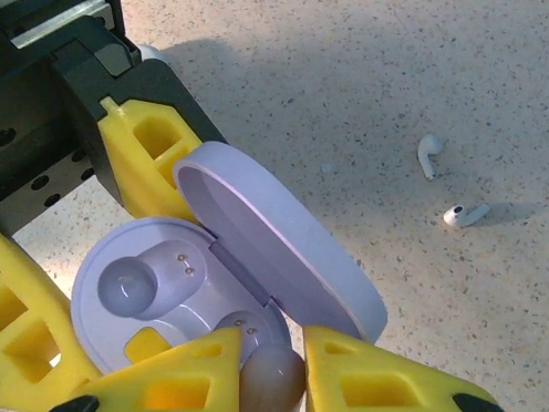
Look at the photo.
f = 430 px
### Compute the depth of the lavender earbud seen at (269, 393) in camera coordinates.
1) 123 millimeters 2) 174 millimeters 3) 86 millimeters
3)

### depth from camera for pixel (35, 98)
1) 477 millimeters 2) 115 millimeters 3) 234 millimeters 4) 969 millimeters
2)

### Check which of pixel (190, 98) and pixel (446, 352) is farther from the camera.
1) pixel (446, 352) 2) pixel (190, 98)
1)

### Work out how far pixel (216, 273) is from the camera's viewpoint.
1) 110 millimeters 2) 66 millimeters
1)

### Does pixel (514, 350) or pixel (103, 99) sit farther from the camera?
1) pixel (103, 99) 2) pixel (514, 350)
2)

